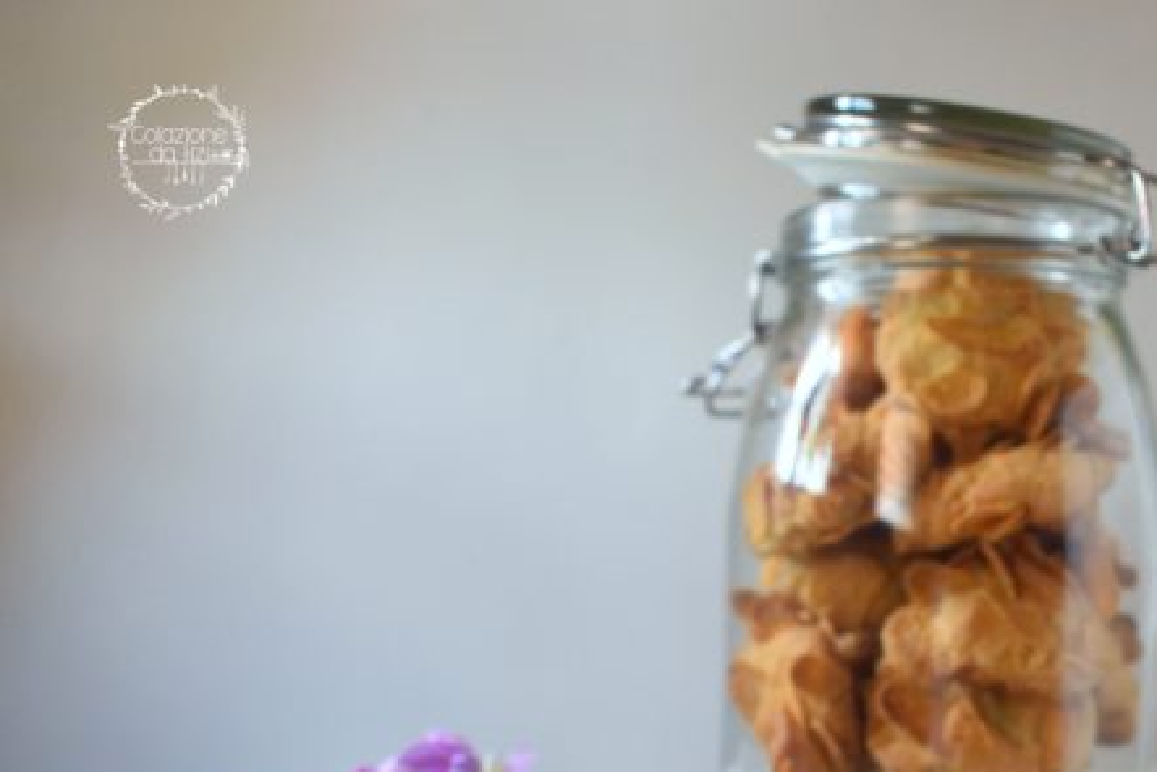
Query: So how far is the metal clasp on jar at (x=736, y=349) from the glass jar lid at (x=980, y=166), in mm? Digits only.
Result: 120
